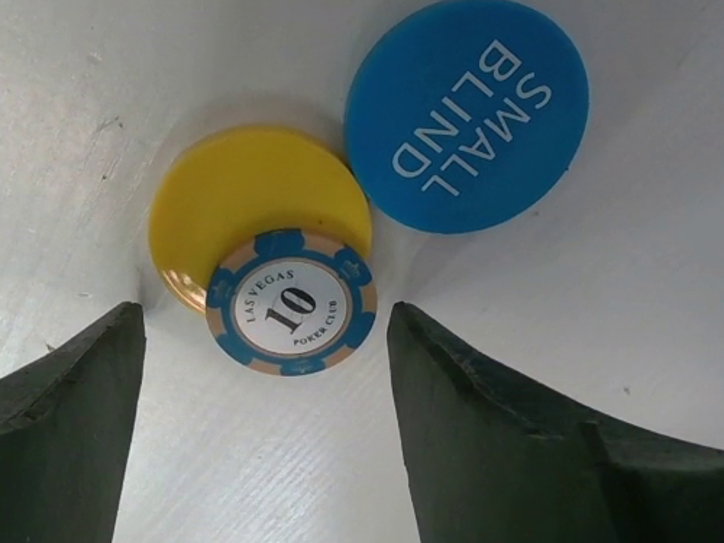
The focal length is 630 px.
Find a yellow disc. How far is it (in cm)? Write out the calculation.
Location: (257, 180)
Edge pixels: (149, 243), (352, 175)
Size in pixels = √((352 - 149)² + (243 - 175)²) = 214 px
True size ≈ 4.8 cm
Distance from the camera = focal length × true size / size in pixels = 630 × 4.8 / 214 = 14.1 cm
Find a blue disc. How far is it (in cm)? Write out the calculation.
Location: (465, 118)
Edge pixels: (346, 115), (587, 115)
Size in pixels = 587 - 346 = 241 px
True size ≈ 4.9 cm
Distance from the camera = focal length × true size / size in pixels = 630 × 4.9 / 241 = 12.8 cm
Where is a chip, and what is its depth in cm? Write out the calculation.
Location: (291, 288)
Edge pixels: (207, 302), (375, 302)
Size in pixels = 375 - 207 = 168 px
True size ≈ 3.9 cm
Distance from the camera = focal length × true size / size in pixels = 630 × 3.9 / 168 = 14.6 cm
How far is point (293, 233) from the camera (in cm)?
13.6
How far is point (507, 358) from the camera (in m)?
0.165
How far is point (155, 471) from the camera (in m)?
0.183
